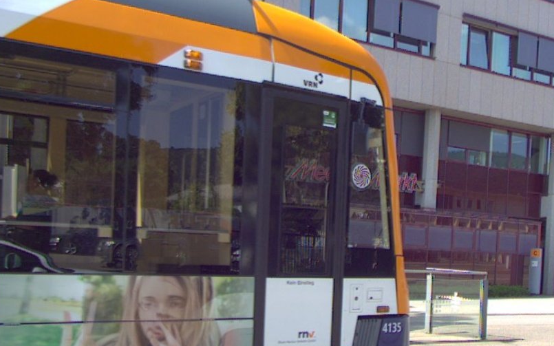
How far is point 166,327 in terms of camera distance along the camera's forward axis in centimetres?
488

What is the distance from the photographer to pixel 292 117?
18.3 ft

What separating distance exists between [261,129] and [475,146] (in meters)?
26.6

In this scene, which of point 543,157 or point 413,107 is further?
point 543,157

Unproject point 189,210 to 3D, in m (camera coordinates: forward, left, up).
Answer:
(7.32, 0.95, -0.39)

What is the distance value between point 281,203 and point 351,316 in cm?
119

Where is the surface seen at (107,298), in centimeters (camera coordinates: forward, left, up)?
(468, 118, -84)

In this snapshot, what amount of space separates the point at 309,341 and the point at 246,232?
3.64 ft

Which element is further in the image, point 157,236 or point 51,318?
point 157,236

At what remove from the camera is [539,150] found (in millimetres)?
32246

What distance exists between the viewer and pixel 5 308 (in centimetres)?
437

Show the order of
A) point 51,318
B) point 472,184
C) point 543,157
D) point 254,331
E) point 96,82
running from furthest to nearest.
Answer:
point 543,157, point 472,184, point 96,82, point 254,331, point 51,318

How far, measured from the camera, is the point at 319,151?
733 centimetres

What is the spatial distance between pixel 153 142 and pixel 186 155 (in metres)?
2.33

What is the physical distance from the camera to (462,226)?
26711 millimetres

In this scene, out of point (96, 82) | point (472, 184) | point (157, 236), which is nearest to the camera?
point (157, 236)

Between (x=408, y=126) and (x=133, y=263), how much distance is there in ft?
9.39

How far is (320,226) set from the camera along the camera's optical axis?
22.8 feet

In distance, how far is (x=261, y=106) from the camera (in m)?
5.53

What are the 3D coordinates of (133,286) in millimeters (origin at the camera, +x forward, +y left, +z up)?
(4810, 1030, -780)

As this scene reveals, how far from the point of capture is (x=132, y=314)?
4.79 m

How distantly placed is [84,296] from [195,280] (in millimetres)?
835
